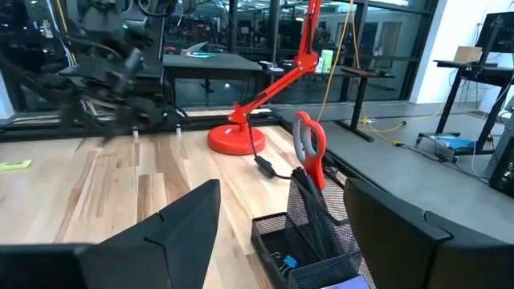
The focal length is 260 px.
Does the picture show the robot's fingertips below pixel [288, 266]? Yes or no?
No.

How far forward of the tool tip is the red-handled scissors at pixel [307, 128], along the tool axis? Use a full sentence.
The forward distance from the fingertips along the tool axis to the red-handled scissors at pixel [307, 128] is 24.2 cm.

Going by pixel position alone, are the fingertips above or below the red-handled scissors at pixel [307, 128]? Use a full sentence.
The fingertips appear below the red-handled scissors at pixel [307, 128] in the image.

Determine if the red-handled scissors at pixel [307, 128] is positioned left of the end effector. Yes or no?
No

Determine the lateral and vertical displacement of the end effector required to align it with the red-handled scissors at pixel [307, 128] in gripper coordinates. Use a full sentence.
In the tool frame, pointing the fingers straight at the red-handled scissors at pixel [307, 128] calls for a shift of 5.1 cm right and 4.6 cm down.

